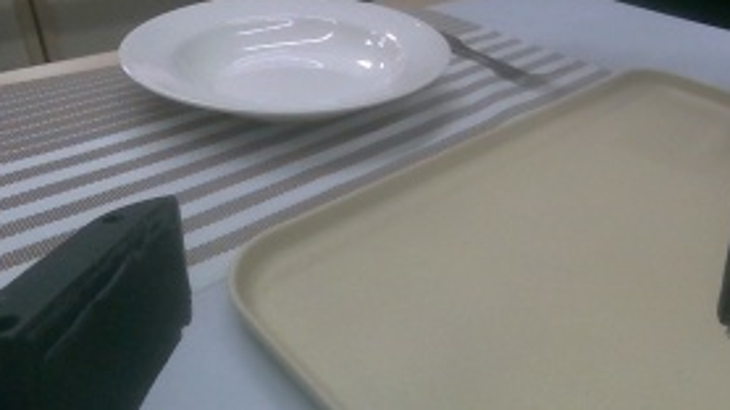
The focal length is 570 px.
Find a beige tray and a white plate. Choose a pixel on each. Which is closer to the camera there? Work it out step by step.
Beige tray: pixel (481, 306), depth ≈ 23.0 cm
White plate: pixel (269, 56), depth ≈ 42.6 cm
Compare the depths: 23.0 < 42.6
Closer to the camera: beige tray
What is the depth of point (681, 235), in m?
0.279
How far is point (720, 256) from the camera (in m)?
0.267
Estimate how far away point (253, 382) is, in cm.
19.6
